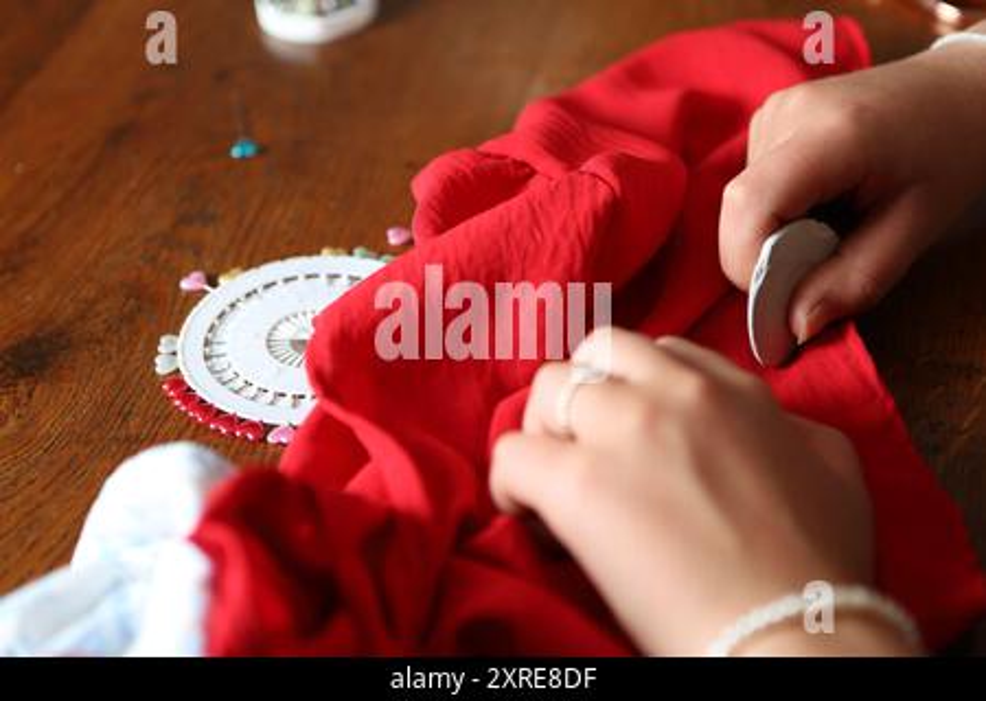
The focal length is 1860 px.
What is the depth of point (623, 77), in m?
0.787
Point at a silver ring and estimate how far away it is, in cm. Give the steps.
Location: (570, 393)
Endpoints: (557, 428), (588, 366)
Span in pixels = sqrt((588 - 557)^2 + (428 - 366)^2) = 69 px
Real span: about 2.0 cm
Depth = focal length * real span / span in pixels = 1860 * 2.0 / 69 = 53.9 cm
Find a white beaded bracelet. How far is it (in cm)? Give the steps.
Location: (803, 605)
Endpoints: (708, 647), (903, 610)
Span in pixels = sqrt((903 - 708)^2 + (647 - 610)^2) = 198 px
Real span: about 5.4 cm
Depth = focal length * real span / span in pixels = 1860 * 5.4 / 198 = 50.7 cm
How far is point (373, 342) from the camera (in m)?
0.612
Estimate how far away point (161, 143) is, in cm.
80.0
